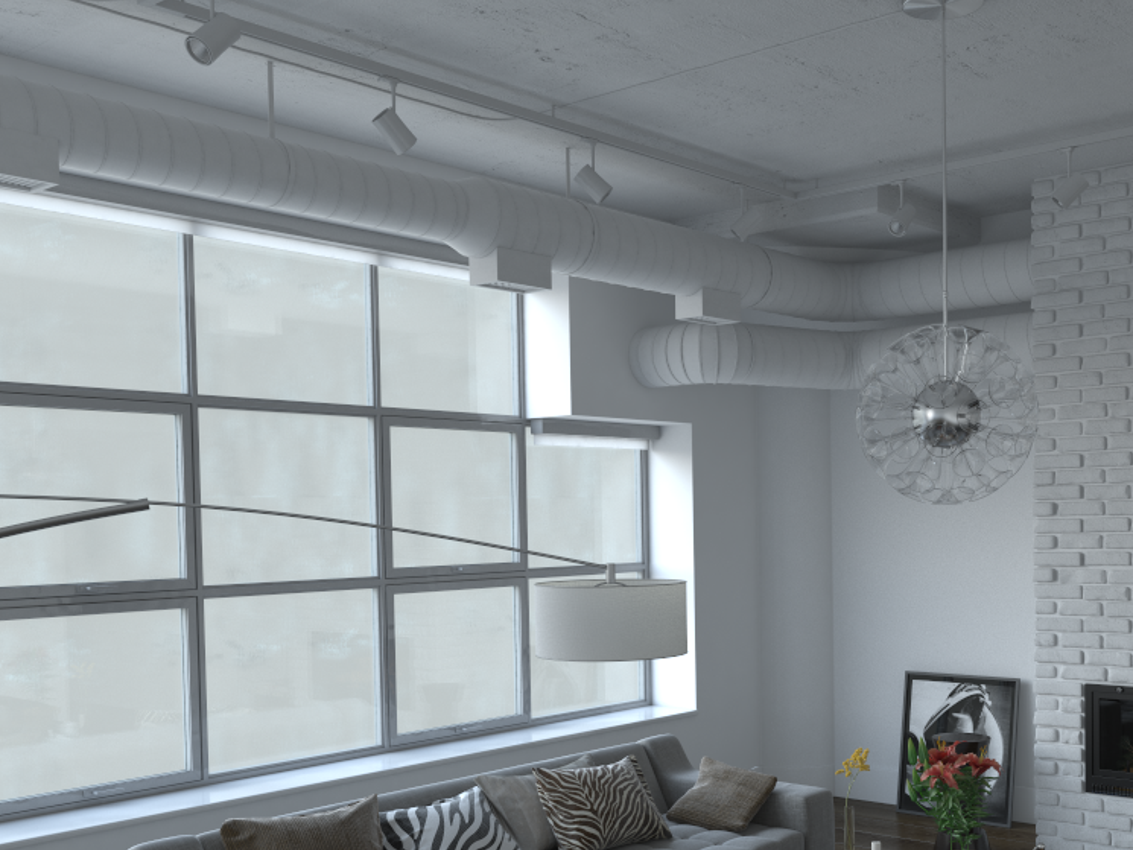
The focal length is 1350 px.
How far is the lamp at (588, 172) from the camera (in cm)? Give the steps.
Endpoints: (596, 144), (596, 204)
True size ≈ 23.8 cm
Size in pixels = 204 - 144 = 60 px
Depth = focal length · true size / size in pixels = 1350 · 23.8 / 60 = 535.5 cm
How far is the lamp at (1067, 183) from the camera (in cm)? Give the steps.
Endpoints: (1070, 146), (1062, 209)
True size ≈ 26.2 cm
Size in pixels = √((1070 - 1062)² + (209 - 146)²) = 64 px
Depth = focal length · true size / size in pixels = 1350 · 26.2 / 64 = 552.7 cm
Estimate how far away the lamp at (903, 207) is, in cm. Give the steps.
Endpoints: (903, 183), (891, 234)
True size ≈ 23.1 cm
Size in pixels = √((903 - 891)² + (234 - 183)²) = 52 px
Depth = focal length · true size / size in pixels = 1350 · 23.1 / 52 = 599.7 cm
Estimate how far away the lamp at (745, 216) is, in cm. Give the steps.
Endpoints: (743, 187), (731, 233)
True size ≈ 21.5 cm
Size in pixels = √((743 - 731)² + (233 - 187)²) = 48 px
Depth = focal length · true size / size in pixels = 1350 · 21.5 / 48 = 604.7 cm
